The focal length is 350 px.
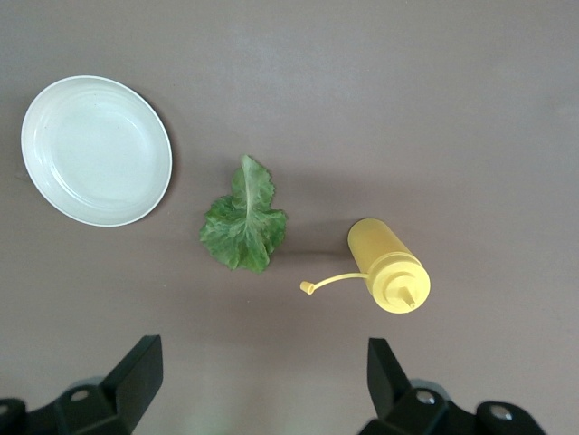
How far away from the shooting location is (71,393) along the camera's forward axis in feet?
0.35

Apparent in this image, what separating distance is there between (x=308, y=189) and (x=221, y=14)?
25.4cm

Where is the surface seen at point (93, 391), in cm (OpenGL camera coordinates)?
(-6.4, -5.5, -11.2)

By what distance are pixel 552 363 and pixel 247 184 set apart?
0.59 metres

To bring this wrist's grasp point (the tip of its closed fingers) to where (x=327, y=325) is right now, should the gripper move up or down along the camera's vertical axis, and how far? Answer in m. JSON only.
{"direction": "down", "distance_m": 0.113}

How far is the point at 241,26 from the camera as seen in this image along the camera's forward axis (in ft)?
1.46

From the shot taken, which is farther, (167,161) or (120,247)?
(120,247)

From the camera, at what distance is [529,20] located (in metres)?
0.45

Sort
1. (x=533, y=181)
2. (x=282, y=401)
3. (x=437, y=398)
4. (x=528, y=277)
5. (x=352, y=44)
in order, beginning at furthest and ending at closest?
1. (x=282, y=401)
2. (x=528, y=277)
3. (x=533, y=181)
4. (x=352, y=44)
5. (x=437, y=398)

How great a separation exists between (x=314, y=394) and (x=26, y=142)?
58.1 cm

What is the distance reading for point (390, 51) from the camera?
45.3cm

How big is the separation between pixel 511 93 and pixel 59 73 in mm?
605

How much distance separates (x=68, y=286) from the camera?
543 mm

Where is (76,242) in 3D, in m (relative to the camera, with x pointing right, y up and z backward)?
(-0.324, -0.035, -0.523)

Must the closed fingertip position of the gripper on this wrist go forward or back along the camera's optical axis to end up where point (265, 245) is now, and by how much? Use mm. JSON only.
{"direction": "forward", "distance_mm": 348}

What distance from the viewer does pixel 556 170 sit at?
1.634ft

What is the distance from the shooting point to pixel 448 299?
55.3cm

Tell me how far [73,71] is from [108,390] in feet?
1.58

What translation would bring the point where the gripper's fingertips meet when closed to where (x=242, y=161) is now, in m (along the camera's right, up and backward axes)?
(-0.056, 0.138, -0.313)

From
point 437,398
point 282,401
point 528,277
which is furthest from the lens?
point 282,401

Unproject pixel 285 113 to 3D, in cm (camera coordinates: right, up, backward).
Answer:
(-0.8, 14.2, -47.4)

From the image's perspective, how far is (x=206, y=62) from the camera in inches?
17.95

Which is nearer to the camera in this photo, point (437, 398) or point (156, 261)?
point (437, 398)

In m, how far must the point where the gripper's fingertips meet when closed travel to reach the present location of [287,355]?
0.45

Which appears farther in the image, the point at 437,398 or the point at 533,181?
the point at 533,181

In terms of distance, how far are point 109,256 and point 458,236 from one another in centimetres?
53.0

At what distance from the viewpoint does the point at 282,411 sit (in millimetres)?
613
